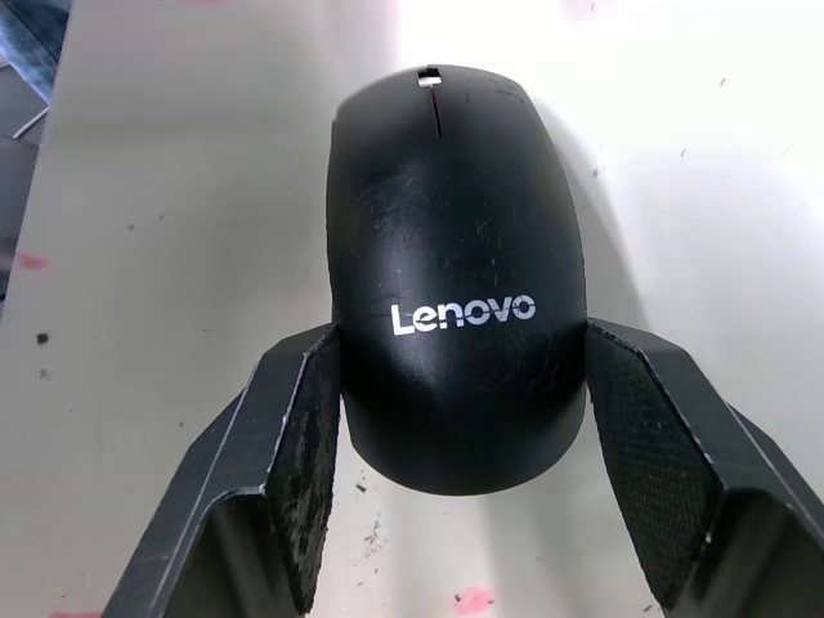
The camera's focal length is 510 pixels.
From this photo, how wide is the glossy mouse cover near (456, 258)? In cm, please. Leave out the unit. 5.1
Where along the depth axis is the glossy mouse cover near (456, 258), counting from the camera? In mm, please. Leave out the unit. 91
